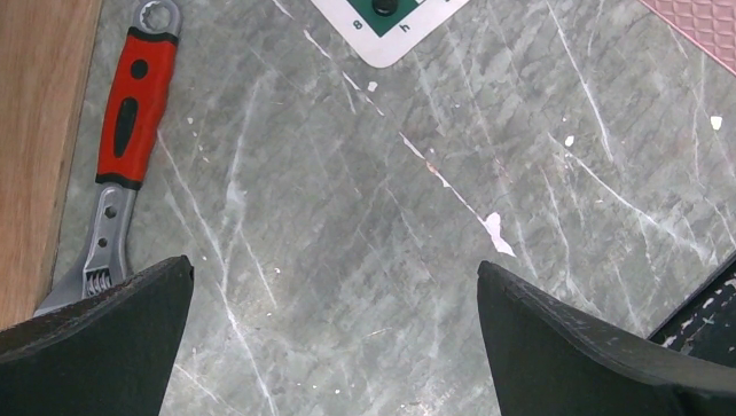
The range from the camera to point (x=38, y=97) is 13 in.
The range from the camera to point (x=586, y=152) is 14 in.
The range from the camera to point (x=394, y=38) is 14 in.
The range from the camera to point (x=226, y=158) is 13 in.
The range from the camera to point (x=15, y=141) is 13 in.
